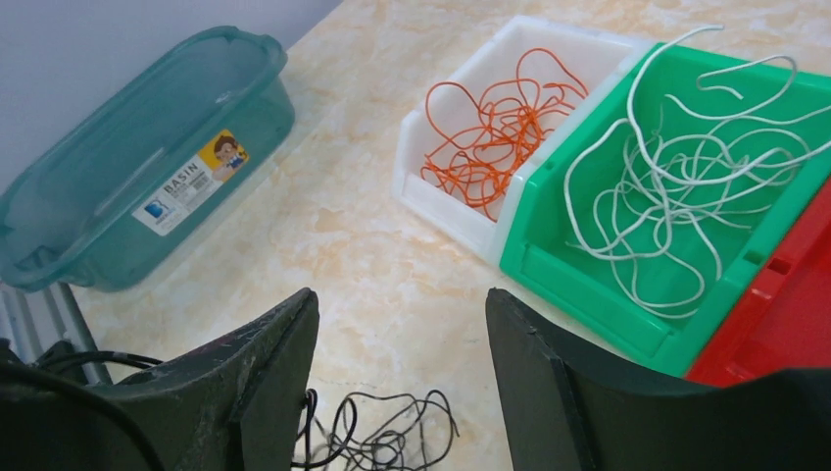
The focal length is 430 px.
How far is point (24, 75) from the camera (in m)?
0.49
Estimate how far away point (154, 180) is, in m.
0.40
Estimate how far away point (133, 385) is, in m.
0.07
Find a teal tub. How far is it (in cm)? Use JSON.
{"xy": [182, 107], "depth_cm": 58.8}
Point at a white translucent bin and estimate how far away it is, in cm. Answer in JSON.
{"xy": [598, 54], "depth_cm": 31.1}
